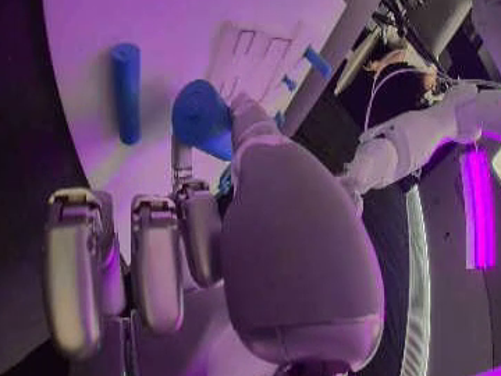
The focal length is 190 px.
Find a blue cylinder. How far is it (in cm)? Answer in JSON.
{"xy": [125, 59], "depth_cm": 7.1}
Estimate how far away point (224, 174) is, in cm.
36.3
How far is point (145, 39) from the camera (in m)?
0.09
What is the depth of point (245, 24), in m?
0.13
